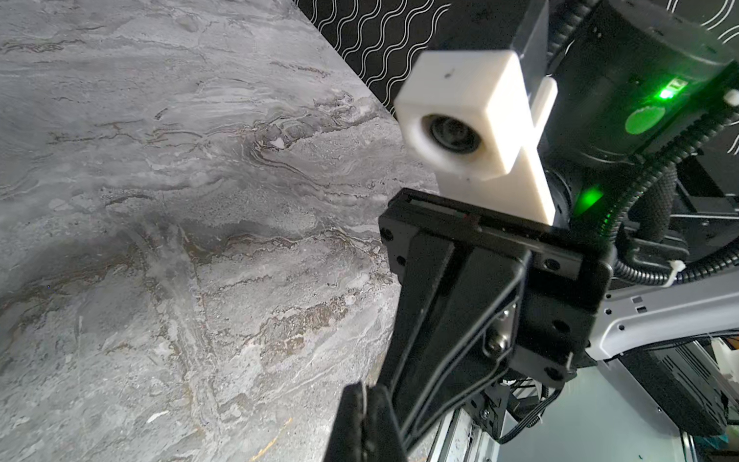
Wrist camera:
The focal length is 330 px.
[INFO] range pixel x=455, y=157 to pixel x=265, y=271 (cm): 31.6
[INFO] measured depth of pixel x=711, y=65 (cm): 13.7
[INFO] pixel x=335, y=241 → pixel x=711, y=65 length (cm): 37.7
